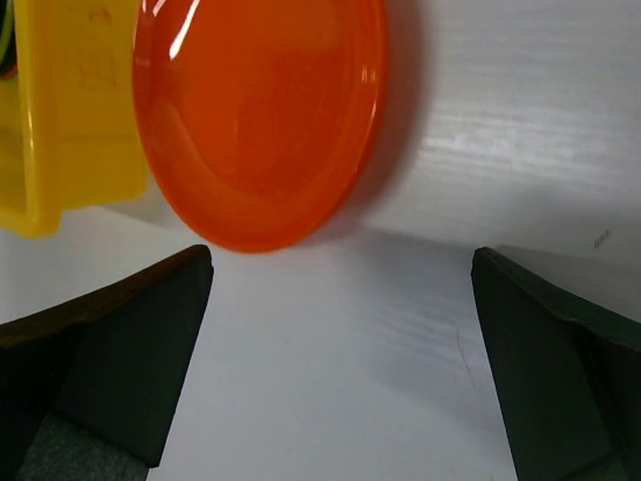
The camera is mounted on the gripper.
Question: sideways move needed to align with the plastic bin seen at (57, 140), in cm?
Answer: I'd say 13.8 centimeters to the left.

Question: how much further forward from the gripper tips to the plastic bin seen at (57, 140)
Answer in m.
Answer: Still 0.078 meters.

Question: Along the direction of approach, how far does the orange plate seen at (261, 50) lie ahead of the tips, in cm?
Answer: Roughly 8.8 centimeters.

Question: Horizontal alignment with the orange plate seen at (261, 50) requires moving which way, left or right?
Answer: Left for the orange plate seen at (261, 50).

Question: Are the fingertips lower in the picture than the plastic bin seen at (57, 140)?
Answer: Yes.

